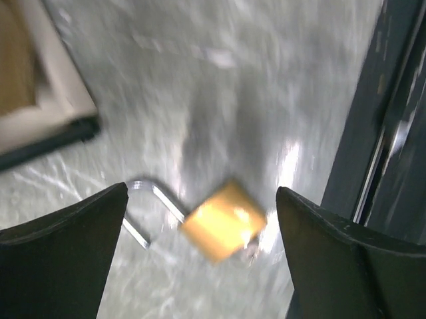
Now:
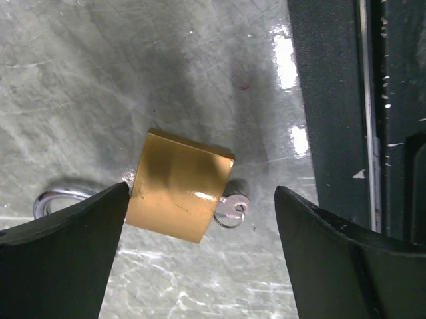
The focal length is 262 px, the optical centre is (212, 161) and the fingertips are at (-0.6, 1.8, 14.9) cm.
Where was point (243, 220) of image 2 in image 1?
[246, 266]
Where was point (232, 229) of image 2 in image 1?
[236, 269]
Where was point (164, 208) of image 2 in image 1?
[208, 230]
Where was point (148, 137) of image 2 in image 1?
[229, 186]
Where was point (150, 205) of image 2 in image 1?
[200, 224]
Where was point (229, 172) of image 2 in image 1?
[258, 231]
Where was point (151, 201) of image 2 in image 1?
[202, 222]
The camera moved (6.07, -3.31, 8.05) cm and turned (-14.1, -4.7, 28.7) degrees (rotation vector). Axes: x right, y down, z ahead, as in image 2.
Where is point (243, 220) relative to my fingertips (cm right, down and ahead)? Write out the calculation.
Match in image 1: (246, 266)
Lens distortion: small
Without the rotation = (246, 266) rotated by (14.1, 4.7, -28.7) degrees = (294, 168)
Disparity in y = 168 - 220 = -52 px
Pixels from centre = 168 - 161 = 7 px
Depth = (focal length × move down - pixels from centre × move ahead) / disparity = (262 × (-3.31) - 7 × 8.05) / (-52) = (-867.22 - 56.35) / (-52) = -923.57 / (-52) = 17.8 cm
Right of the camera = (x - centre x) × depth / focal length = (243 - 212) × 17.8 / 262 = 2.1 cm
Down from the camera = (y - centre y) × depth / focal length = (220 - 161) × 17.8 / 262 = 4.0 cm
From the fingertips = (right, down, depth) - fingertips = (2.1, 4.0, 17.8) - (-0.6, 1.8, 14.9) = (2.7, 2.2, 2.9) cm
Is that point where the fingertips would close? no
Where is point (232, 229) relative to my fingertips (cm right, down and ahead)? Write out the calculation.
Match in image 1: (236, 269)
Lens distortion: small
Without the rotation = (236, 269) rotated by (14.1, 4.7, -28.7) degrees = (287, 175)
Disparity in x = 287 - 232 = 55 px
Pixels from centre = 287 - 212 = 75 px
Depth = (focal length × move right - pixels from centre × move ahead) / disparity = (262 × 6.07 - 75 × 8.05) / 55 = (1590.34 - 603.75) / 55 = 986.59 / 55 = 17.9 cm
Right of the camera = (x - centre x) × depth / focal length = (232 - 212) × 17.9 / 262 = 1.4 cm
Down from the camera = (y - centre y) × depth / focal length = (229 - 161) × 17.9 / 262 = 4.6 cm
From the fingertips = (right, down, depth) - fingertips = (1.4, 4.6, 17.9) - (-0.6, 1.8, 14.9) = (2.0, 2.8, 3.0) cm
Is that point where the fingertips would close? no
